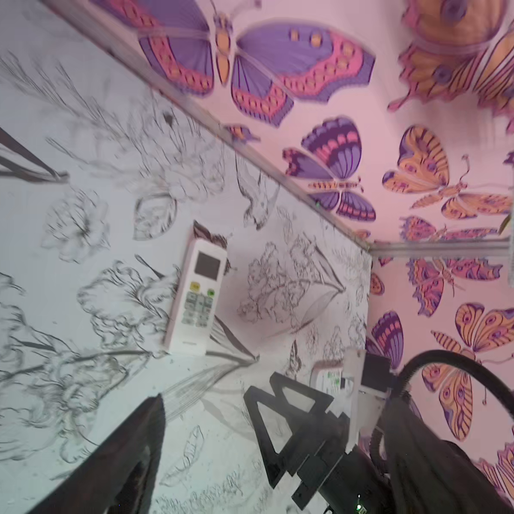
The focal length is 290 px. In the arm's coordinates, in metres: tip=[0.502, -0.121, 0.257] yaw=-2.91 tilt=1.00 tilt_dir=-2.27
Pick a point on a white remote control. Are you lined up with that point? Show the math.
White remote control: pixel (190, 318)
Where the gripper would land, going straight down: (40, 327)
Error right in the picture ≈ 0.142 m
Error up in the picture ≈ -0.009 m (measured parallel to the ground, though from here the point appears above the landing spot)
Picture right, in the arm's axes = (cos(yaw), sin(yaw)) = (cos(-2.91), sin(-2.91)) = (-0.973, -0.230)
Picture up, in the arm's axes = (-sin(yaw), cos(yaw)) = (0.230, -0.973)
Move = error right · picture right + error up · picture up = 0.142 · (-0.973, -0.230) + (-0.009) · (0.230, -0.973) = (-0.140, -0.024) m
New position = tip + move = (0.502, -0.121) + (-0.140, -0.024) = (0.362, -0.145) m
Length of the move = √((-0.140)² + (-0.024)²) = 0.142 m
Lined up (within 0.02 m)? 0.142 ≥ 0.02, so no
